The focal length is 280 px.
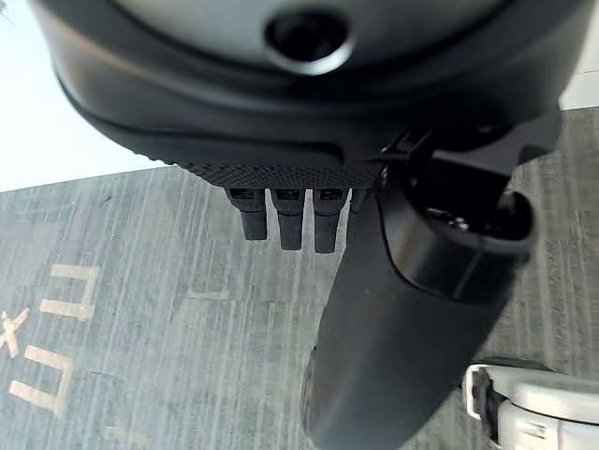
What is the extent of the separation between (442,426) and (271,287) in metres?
0.381

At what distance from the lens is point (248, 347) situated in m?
0.563

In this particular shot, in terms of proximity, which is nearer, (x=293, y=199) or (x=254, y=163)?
(x=254, y=163)

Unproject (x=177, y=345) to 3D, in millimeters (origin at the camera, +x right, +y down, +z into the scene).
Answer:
(-288, 227, 601)

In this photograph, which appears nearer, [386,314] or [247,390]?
[386,314]

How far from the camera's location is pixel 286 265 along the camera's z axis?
0.592 m

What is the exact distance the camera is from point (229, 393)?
546mm

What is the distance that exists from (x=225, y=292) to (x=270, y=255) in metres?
0.127

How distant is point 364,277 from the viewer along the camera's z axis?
0.214 feet

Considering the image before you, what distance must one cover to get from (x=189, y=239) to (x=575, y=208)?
78.5 centimetres

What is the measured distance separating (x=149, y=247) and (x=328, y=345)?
73.9 cm

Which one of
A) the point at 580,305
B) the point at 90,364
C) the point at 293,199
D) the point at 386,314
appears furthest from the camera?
the point at 90,364

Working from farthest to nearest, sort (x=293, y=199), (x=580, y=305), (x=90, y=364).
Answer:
1. (x=90, y=364)
2. (x=580, y=305)
3. (x=293, y=199)

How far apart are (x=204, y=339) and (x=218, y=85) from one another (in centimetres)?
62.5

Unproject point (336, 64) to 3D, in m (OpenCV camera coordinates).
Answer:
(0.004, -0.029, 0.048)

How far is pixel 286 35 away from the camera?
0.046 metres

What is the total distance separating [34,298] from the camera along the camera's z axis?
0.766 meters

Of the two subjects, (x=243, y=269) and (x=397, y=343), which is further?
(x=243, y=269)

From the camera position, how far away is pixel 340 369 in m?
0.077

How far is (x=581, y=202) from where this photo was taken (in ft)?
1.668

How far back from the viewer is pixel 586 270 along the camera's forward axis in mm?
485

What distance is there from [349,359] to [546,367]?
1.887 feet

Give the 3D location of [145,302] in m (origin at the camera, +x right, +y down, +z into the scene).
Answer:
(-0.388, 0.149, 0.656)
